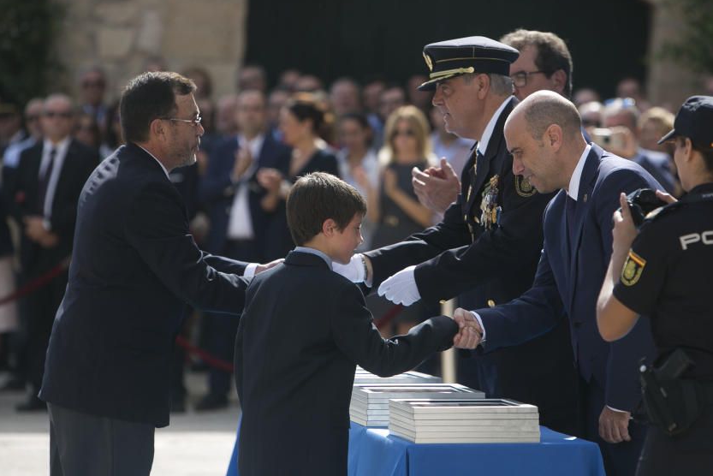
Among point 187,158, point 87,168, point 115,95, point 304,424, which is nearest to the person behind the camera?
point 304,424

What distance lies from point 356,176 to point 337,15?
19.2 ft

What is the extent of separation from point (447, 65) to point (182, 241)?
1.83 metres

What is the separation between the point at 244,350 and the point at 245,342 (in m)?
0.02

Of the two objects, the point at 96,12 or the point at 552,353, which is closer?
the point at 552,353

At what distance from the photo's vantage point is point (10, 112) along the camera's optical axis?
21790 mm

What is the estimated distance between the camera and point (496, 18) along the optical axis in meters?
25.7

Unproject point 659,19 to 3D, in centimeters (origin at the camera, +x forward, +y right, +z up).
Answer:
(2544, 288, 208)

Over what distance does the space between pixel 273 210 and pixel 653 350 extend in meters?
10.1

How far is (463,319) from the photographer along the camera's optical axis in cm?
874

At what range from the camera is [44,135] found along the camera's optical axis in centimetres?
1899

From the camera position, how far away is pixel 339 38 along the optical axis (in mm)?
25192

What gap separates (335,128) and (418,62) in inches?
194

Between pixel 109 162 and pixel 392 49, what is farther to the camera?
pixel 392 49

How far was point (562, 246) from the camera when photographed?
8.75 metres

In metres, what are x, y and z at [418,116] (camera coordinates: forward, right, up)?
(18.87, 0.44, 0.86)

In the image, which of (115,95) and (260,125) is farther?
(115,95)

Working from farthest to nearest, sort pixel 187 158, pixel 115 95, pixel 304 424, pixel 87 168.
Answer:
pixel 115 95 > pixel 87 168 > pixel 187 158 > pixel 304 424

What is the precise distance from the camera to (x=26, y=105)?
76.0 feet

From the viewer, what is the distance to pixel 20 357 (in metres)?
19.6

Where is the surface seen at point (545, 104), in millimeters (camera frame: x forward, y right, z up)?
(8688, 615, 435)

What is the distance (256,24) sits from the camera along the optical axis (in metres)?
24.8

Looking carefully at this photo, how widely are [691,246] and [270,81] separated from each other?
60.2 ft
